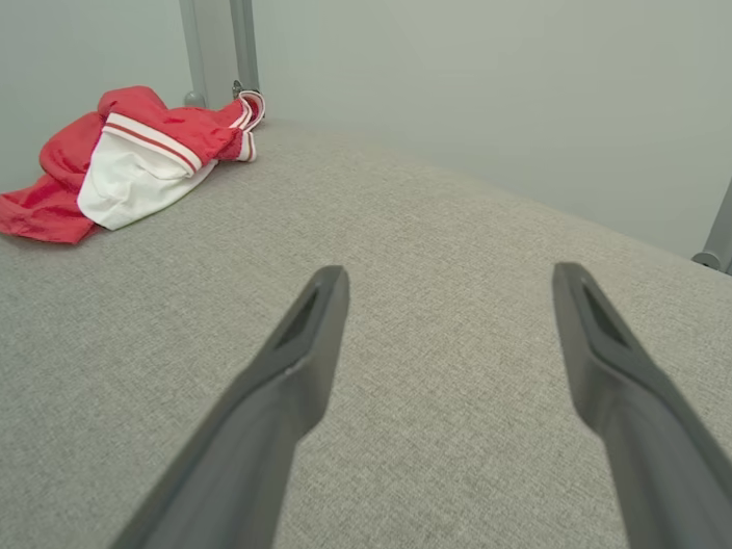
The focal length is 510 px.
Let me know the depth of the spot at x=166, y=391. About 25.4 cm
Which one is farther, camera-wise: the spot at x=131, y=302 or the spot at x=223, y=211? The spot at x=223, y=211
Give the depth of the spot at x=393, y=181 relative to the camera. About 44.4 cm
